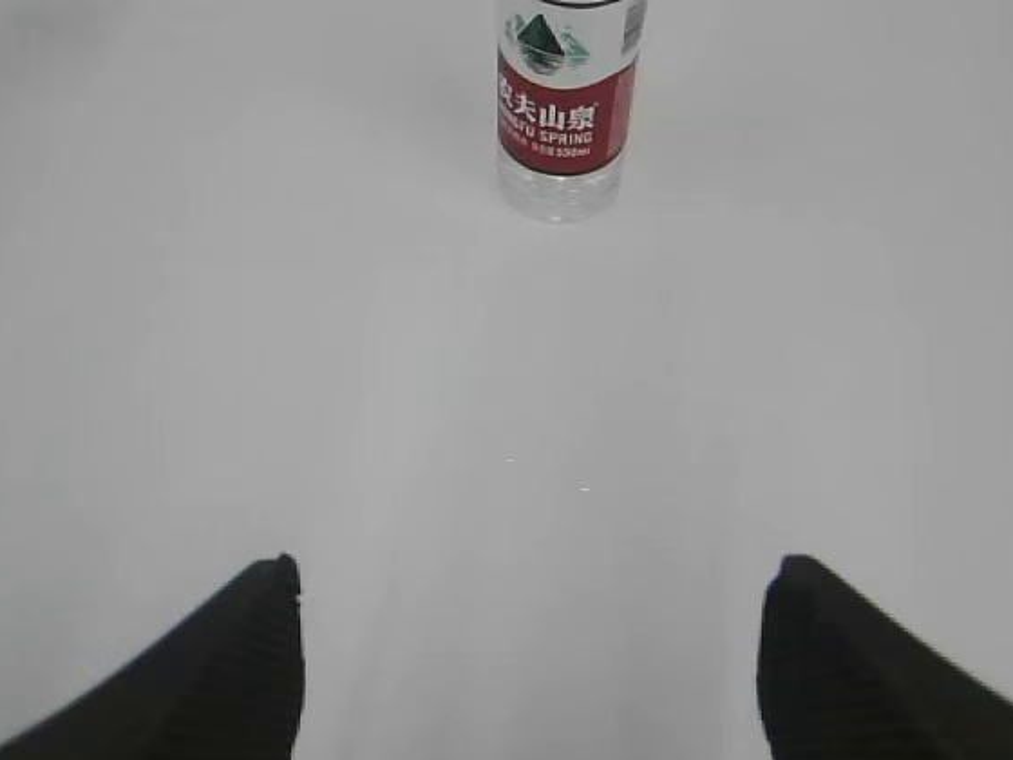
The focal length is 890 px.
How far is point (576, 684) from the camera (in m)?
0.318
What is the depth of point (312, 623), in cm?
32.6
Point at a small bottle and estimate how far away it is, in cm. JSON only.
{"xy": [570, 53], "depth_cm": 35.3}
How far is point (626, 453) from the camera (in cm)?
37.1
